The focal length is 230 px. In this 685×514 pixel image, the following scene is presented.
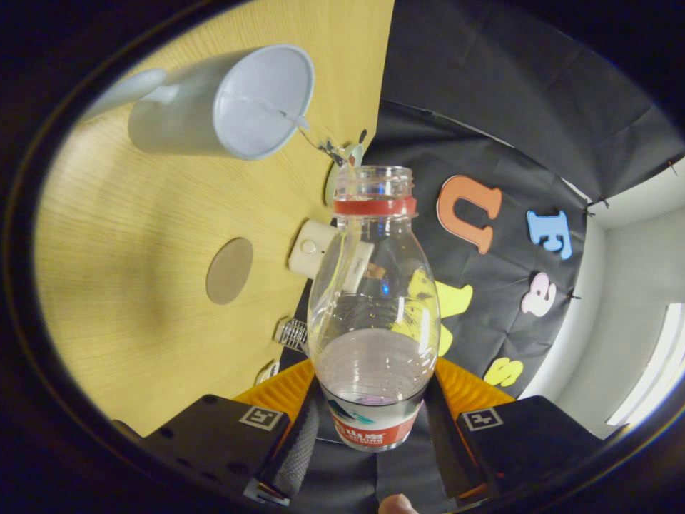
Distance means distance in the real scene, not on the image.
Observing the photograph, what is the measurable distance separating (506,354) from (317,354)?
48.74 inches

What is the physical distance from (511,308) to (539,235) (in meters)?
0.468

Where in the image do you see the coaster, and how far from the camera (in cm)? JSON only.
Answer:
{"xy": [230, 270], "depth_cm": 31.0}

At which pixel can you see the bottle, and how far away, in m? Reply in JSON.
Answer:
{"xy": [373, 314], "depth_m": 0.089}

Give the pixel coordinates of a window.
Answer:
(660, 364)

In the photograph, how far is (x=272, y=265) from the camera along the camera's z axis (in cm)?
43.8

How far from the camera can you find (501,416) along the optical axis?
0.051 m

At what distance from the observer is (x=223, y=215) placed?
27.3 centimetres

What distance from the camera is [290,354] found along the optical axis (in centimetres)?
82.8

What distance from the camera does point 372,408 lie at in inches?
3.52

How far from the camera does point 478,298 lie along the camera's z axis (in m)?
0.861

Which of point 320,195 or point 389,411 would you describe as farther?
point 320,195

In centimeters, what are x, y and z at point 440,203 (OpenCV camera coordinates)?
(38.5, -24.9, 85.6)

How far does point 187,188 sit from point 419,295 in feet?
0.826

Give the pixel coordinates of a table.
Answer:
(125, 285)

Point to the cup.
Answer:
(225, 103)

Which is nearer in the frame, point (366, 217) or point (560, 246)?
point (366, 217)

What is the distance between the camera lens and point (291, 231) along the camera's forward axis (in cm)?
47.9

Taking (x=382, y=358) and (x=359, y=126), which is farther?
(x=359, y=126)

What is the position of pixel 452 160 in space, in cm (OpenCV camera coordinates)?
(46.6, -49.7, 86.5)

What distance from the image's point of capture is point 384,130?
0.869 metres

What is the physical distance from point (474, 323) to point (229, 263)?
38.08 inches
